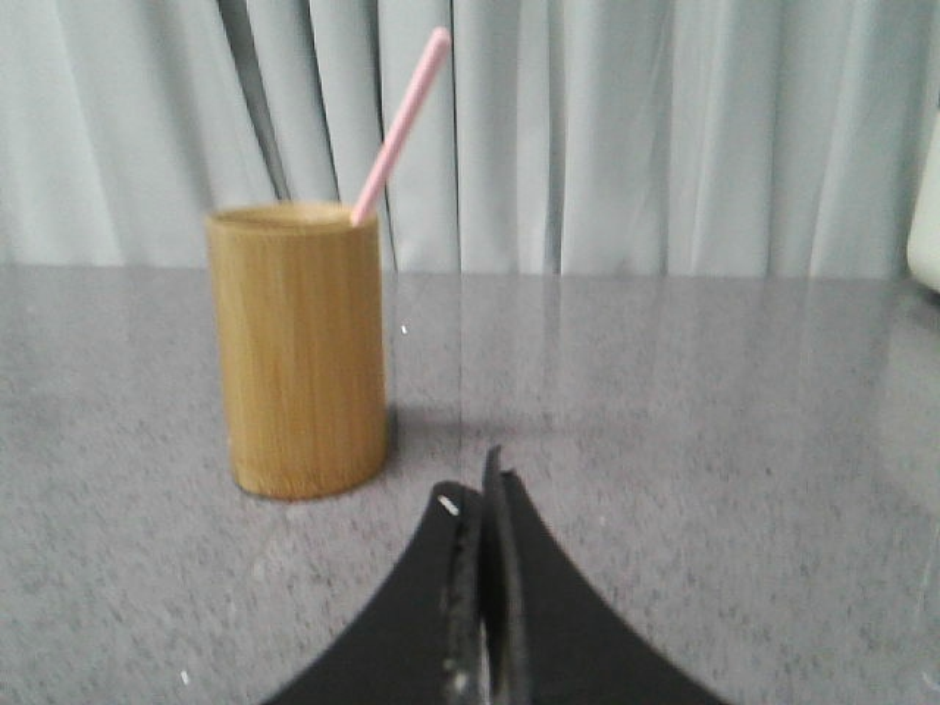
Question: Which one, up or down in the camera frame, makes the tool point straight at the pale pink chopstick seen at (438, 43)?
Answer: Up.

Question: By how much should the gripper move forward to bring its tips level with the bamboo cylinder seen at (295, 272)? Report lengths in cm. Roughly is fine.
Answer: 21 centimeters.

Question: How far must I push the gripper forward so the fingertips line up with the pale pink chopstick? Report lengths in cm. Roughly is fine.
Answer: 23 centimeters.

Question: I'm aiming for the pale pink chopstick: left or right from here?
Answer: Left.

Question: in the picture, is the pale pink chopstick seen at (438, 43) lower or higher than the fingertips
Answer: Higher.

